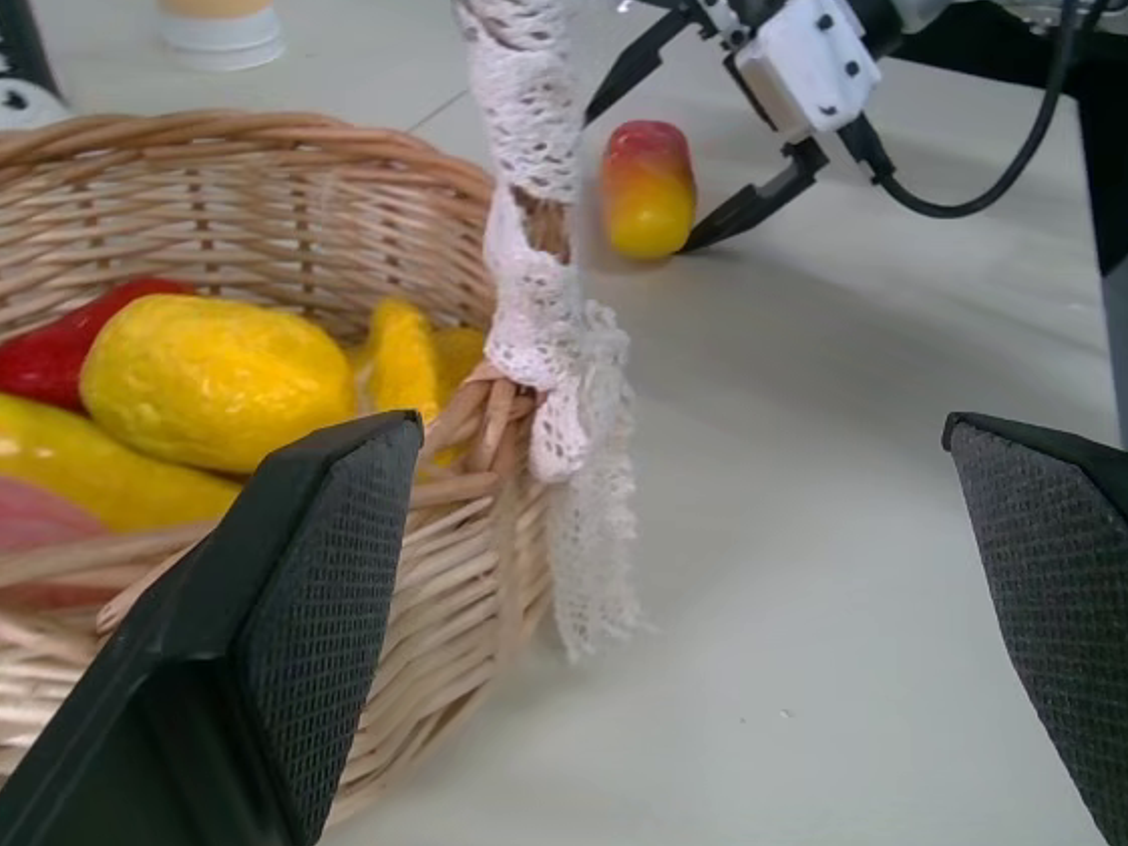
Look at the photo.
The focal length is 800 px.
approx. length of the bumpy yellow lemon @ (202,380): 72 mm
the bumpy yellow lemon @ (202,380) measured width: 46 mm
